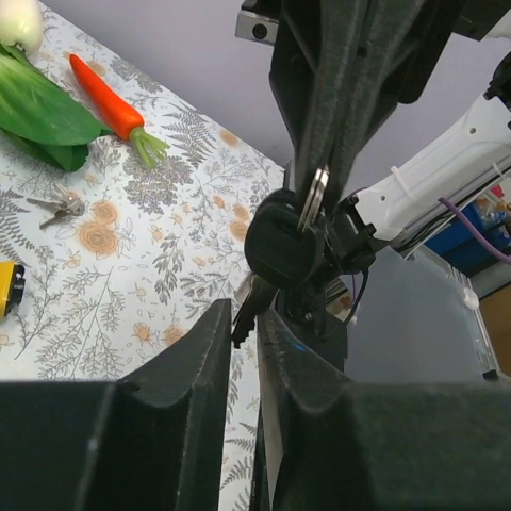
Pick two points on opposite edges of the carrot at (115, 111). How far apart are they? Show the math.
True size ≈ 17.7 cm
Opposite edges: (71, 67), (163, 159)
Size in pixels = √((163 - 71)² + (159 - 67)²) = 130 px
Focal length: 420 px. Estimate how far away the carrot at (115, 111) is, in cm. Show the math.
Distance = focal length × true size / size in pixels = 420 × 17.7 / 130 = 57.2 cm
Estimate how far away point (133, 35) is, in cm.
68.8
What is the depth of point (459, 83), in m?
0.684
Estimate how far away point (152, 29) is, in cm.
67.9
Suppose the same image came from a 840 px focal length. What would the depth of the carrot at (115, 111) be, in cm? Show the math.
Distance = focal length × true size / size in pixels = 840 × 17.7 / 130 = 114.4 cm
